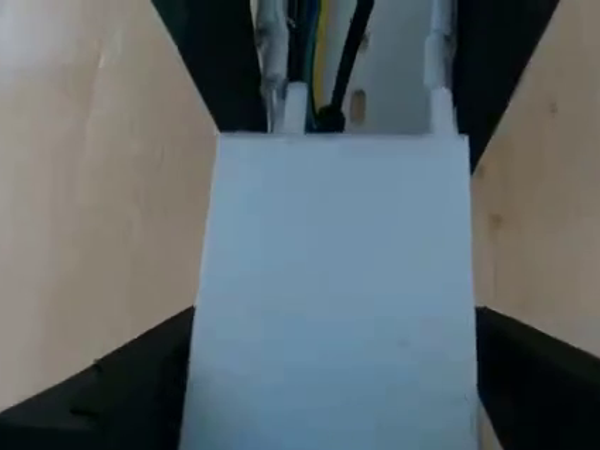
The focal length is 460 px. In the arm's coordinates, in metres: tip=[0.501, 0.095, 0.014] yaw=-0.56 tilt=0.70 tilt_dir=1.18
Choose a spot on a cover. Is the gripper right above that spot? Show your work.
Cover: at (335, 311)
Where the gripper would land: (348, 334)
Offset right in the picture ≈ -0.001 m
Offset up in the picture ≈ -0.001 m
Picture right, in the arm's axes = (cos(yaw), sin(yaw)) = (cos(-0.56), sin(-0.56)) = (0.847, -0.531)
Picture up, in the arm's axes = (-sin(yaw), cos(yaw)) = (0.531, 0.847)
Move = offset right × picture right + offset up × picture up = -0.001 × (0.847, -0.531) + (-0.001) × (0.531, 0.847) = (-0.001, 0.000) m
Target = tip + move = (0.501, 0.095) + (-0.001, 0.000) = (0.500, 0.095) m
Distance to move = √((-0.001)² + 0.000²) = 0.001 m
Lined up (within 0.02 m)? 0.001 < 0.02, so yes
